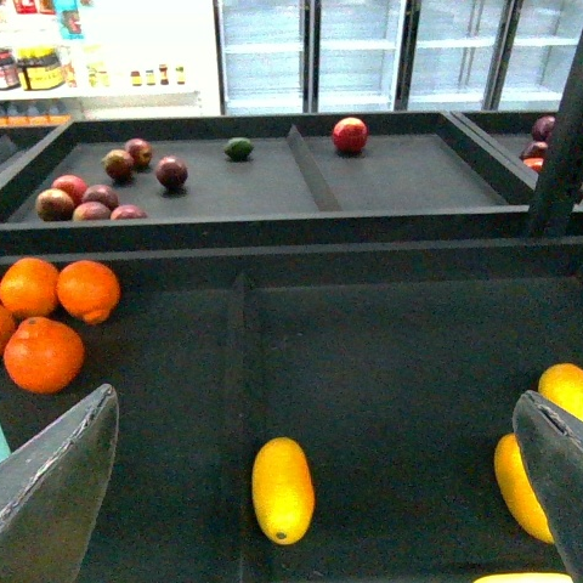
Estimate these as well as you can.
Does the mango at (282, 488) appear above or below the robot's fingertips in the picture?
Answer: below
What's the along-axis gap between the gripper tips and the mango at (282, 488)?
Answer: about 23.7cm
